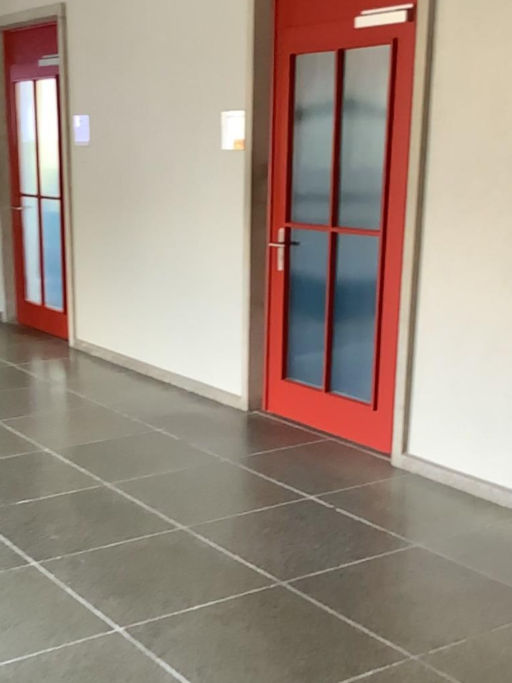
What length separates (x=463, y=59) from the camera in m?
4.73

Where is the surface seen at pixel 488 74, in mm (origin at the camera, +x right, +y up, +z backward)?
(966, 1111, -4634)

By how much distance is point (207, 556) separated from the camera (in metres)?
4.11

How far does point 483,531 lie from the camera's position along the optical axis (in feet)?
14.5

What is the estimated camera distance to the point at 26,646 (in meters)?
3.34

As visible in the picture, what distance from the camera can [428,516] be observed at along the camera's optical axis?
4579 mm

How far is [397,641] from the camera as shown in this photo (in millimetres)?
3428

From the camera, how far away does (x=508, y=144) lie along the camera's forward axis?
15.0 feet

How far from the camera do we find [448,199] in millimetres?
4890

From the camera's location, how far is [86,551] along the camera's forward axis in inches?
163
